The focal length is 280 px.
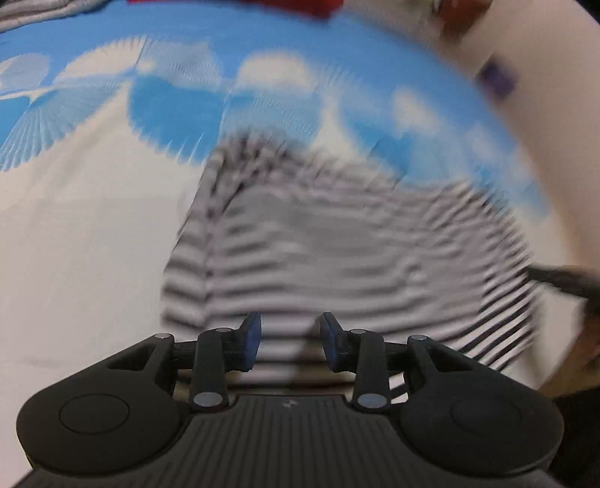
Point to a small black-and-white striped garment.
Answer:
(337,255)

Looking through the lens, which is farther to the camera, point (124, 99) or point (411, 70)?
point (411, 70)

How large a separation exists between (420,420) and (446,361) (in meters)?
0.036

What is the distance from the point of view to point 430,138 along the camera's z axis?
0.447 m

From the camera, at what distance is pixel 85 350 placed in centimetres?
15.2

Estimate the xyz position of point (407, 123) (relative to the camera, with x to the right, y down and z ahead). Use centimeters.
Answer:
(20.6, -22.9, 43.6)

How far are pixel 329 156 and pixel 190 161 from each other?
0.517ft

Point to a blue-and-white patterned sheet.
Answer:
(75, 225)

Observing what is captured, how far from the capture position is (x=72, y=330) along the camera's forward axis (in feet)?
0.501

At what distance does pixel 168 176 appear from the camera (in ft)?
0.763

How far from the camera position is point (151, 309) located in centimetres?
18.4

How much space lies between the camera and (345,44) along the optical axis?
1.741 feet

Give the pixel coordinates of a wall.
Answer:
(543, 94)

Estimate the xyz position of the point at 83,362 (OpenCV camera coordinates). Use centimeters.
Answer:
(-15.3, 8.2, 14.7)

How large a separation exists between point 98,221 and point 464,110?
2.946 feet

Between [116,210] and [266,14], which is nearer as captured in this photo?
[116,210]

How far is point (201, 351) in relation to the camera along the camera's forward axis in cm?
8.4

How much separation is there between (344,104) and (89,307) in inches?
16.44

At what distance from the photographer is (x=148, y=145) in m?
0.238
